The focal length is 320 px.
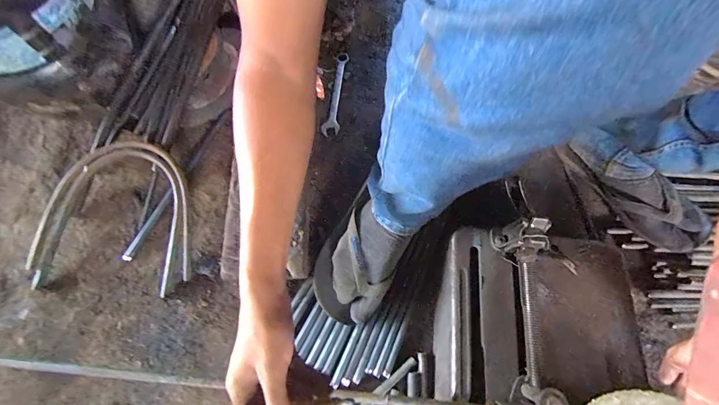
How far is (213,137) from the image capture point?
23.16 inches

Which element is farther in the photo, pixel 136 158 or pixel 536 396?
pixel 136 158

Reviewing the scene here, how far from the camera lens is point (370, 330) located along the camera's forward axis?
1.572 ft

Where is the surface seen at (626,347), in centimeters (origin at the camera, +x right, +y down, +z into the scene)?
(35.7, 19.3, 43.0)

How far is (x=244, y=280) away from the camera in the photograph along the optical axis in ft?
1.020

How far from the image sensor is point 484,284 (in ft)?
1.476

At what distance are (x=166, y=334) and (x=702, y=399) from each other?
0.569 meters

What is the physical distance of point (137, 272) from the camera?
1.687 ft

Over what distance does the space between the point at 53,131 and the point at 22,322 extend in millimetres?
353

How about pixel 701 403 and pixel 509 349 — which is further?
pixel 509 349

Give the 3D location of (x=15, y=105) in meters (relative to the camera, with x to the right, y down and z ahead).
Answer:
(-0.708, -0.199, 0.663)

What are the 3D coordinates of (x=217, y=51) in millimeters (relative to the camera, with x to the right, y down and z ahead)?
(-273, -288, 616)

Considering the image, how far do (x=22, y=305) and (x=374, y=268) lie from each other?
55.6cm

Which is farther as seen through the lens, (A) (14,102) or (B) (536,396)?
(A) (14,102)

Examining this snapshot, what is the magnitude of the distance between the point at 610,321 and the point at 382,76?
581 mm

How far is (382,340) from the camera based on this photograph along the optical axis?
18.72 inches

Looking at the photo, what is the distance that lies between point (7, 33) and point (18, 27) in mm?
15

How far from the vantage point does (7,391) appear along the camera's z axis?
18.58 inches

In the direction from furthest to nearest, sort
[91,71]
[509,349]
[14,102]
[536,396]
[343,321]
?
1. [14,102]
2. [91,71]
3. [343,321]
4. [509,349]
5. [536,396]

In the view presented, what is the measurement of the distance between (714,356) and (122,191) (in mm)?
707

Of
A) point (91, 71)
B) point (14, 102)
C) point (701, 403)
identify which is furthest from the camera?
point (14, 102)

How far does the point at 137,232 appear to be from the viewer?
53.6 cm

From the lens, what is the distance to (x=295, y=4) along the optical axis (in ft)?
0.869
